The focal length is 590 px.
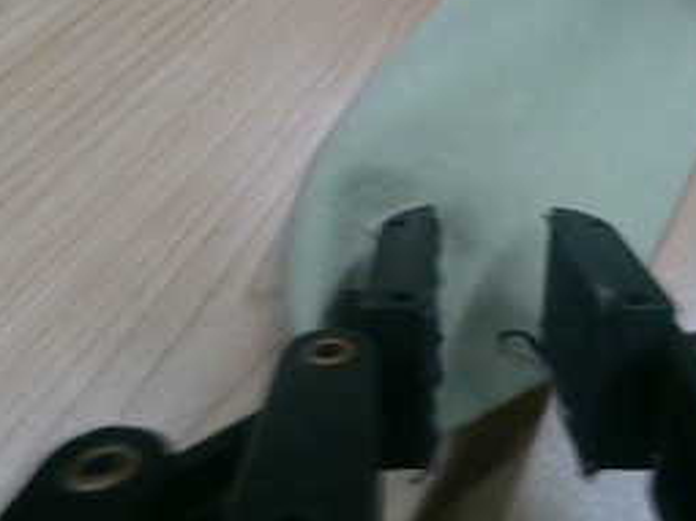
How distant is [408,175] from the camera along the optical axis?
0.101m

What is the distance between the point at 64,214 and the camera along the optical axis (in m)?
0.126

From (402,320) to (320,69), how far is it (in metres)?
0.087

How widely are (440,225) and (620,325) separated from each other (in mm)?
38

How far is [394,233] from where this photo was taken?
3.51 inches

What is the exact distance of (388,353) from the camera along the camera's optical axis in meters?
0.074

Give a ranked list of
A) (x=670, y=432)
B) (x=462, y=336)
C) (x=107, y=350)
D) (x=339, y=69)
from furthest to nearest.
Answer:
1. (x=339, y=69)
2. (x=107, y=350)
3. (x=462, y=336)
4. (x=670, y=432)

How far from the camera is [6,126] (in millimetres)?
136

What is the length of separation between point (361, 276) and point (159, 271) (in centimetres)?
4.5

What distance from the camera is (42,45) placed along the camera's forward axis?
14.7cm

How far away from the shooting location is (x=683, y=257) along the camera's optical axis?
0.374 ft

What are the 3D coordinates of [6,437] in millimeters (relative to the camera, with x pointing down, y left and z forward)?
(29, 55, 107)

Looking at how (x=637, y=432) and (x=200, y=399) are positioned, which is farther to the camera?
(x=200, y=399)

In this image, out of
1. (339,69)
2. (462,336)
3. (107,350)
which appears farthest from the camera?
(339,69)

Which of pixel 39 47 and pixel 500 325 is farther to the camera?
pixel 39 47

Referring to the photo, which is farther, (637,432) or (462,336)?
(462,336)

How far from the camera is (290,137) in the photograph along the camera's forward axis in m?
0.132

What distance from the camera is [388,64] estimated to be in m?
0.138

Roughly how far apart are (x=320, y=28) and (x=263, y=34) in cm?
1.4

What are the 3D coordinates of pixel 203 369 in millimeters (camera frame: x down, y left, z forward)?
(19, 25, 110)

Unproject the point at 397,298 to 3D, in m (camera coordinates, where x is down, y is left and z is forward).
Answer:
(0.005, -0.006, 0.075)

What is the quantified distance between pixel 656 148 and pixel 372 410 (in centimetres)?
9.9

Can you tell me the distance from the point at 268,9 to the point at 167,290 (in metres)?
0.078
